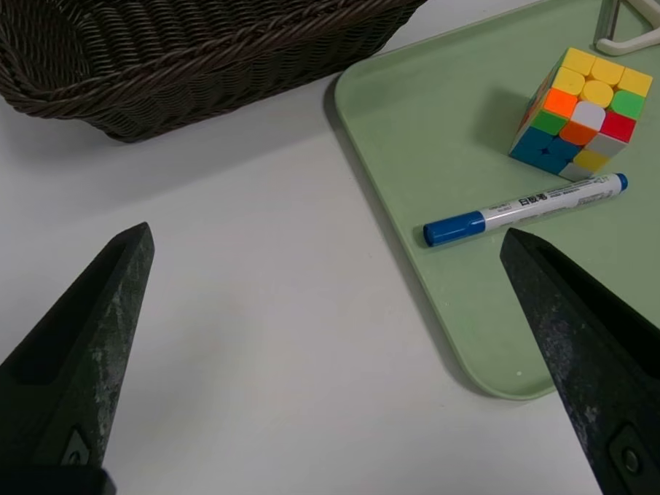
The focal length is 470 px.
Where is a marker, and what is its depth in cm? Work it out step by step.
Location: (524, 208)
Opposite edges: (423, 237), (627, 181)
Size in the image = √((627 - 423)² + (237 - 181)²) = 212 px
True size ≈ 14.6 cm
Distance from the camera = focal length · true size / size in the image = 470 · 14.6 / 212 = 32.4 cm
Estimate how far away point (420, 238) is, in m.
0.326
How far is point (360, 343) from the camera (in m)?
0.306
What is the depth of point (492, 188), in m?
0.337
